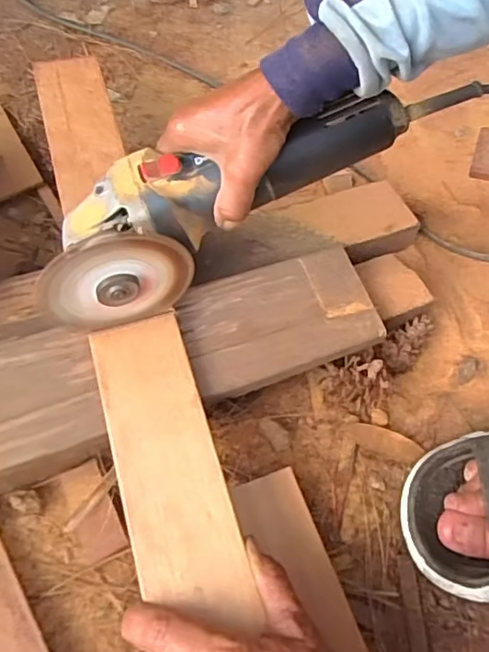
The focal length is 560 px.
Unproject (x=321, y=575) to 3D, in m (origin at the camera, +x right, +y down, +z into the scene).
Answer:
(0.053, 0.162, 0.414)

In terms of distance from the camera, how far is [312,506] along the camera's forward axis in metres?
0.451

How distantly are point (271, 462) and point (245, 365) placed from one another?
8.0 cm

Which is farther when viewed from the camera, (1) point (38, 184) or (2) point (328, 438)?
(1) point (38, 184)

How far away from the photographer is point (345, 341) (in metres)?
0.456

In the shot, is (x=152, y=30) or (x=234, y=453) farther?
(x=152, y=30)

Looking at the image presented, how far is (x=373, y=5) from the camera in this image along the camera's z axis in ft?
1.025

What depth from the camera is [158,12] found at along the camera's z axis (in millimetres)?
744

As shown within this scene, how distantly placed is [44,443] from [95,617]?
0.118 metres

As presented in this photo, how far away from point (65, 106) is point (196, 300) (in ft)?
0.774

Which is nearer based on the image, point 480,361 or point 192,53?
point 480,361

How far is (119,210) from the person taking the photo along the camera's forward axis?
1.249ft

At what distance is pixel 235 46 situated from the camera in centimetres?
71.4

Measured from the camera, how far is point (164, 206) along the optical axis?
0.374m

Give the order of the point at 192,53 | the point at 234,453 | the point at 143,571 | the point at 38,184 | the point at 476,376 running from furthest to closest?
1. the point at 192,53
2. the point at 38,184
3. the point at 476,376
4. the point at 234,453
5. the point at 143,571

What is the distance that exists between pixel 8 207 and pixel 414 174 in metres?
0.441

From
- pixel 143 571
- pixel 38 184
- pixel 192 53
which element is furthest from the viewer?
pixel 192 53

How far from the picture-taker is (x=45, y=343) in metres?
0.433

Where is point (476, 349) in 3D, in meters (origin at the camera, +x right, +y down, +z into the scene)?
(0.214, 0.018, 0.523)

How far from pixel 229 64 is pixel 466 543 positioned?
0.590 m

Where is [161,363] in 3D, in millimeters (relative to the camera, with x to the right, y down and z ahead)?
(-59, 23, 420)

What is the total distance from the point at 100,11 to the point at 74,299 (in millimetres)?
554

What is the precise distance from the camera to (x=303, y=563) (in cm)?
41.5
